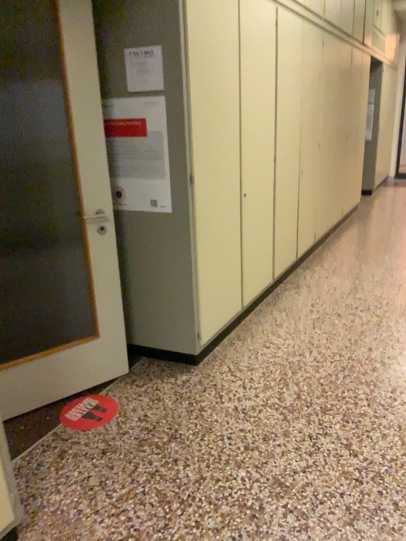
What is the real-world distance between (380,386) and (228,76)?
6.36 feet

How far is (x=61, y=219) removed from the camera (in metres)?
2.66

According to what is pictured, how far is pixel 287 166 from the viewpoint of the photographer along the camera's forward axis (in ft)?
12.3

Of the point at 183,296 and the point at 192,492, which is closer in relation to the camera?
the point at 192,492

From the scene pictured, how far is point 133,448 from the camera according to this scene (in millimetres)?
2066

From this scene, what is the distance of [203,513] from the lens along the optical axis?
172cm

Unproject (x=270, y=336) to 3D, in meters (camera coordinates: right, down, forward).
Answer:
(0.46, 0.48, 3.05)

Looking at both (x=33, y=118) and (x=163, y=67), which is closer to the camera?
(x=163, y=67)

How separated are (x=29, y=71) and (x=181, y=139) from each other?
92 cm

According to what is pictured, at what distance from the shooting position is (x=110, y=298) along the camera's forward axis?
2.51 m

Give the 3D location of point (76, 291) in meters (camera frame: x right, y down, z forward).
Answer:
(-0.80, 0.17, 2.87)

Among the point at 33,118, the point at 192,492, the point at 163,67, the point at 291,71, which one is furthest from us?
the point at 291,71

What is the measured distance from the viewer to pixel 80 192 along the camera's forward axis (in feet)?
7.35

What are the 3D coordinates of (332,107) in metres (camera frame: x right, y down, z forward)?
(1.40, -1.68, 4.86)

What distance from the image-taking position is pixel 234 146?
279 centimetres

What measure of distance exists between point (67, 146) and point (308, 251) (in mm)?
3125

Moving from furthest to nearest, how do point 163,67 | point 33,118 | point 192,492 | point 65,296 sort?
point 65,296, point 33,118, point 163,67, point 192,492

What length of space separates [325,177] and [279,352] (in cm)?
271

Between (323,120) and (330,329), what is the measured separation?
8.13ft

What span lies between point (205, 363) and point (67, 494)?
1127 mm

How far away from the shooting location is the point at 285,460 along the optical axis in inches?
77.5

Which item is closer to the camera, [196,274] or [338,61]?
[196,274]

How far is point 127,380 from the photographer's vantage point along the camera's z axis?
2631 millimetres
